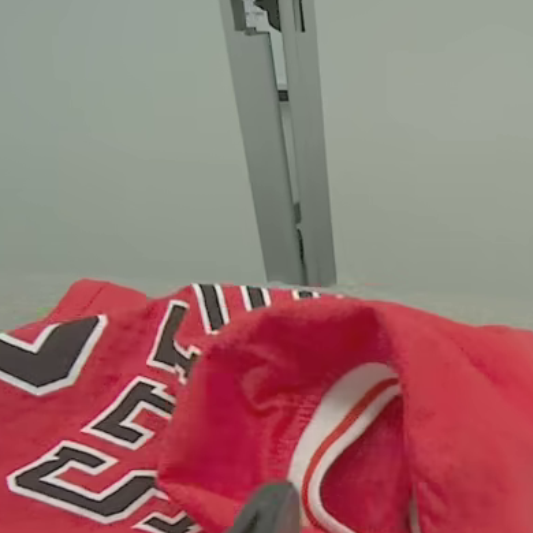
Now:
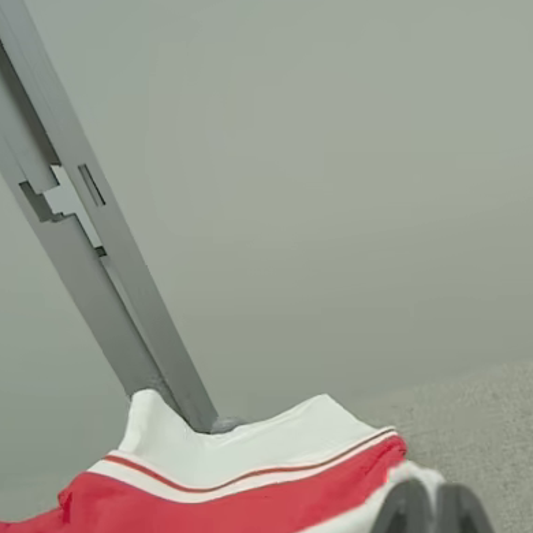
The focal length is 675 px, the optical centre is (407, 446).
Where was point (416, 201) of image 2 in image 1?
out of view
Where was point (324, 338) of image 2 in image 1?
[466, 240]
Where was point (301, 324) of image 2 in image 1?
[449, 219]
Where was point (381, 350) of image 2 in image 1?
[516, 270]
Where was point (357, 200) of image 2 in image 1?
out of view
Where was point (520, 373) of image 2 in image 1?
out of view
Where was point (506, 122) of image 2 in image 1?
out of view
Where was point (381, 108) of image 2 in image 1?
out of view
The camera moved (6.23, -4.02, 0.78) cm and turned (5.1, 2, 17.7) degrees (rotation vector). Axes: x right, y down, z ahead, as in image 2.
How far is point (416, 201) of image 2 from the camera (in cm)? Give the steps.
In image 1: out of view, so can't triangulate
Depth by eye ≈ 60.5 cm
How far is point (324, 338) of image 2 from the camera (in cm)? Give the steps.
In image 1: (466, 240)
Lens distortion: small
With the camera's turn undone = (466, 240) rotated by (-5.1, -2, -17.7) degrees = (387, 299)
Shift in x = 387 − 324 = 63 px
Pixels from centre = 387 − 407 = -20 px
Depth = (focal length × move right − pixels from centre × move ahead) ÷ shift = (675 × 6.23 − (-20) × 0.78) ÷ 63 = (4205.25 − (-15.6)) ÷ 63 = 4220.85 ÷ 63 = 67.0 cm
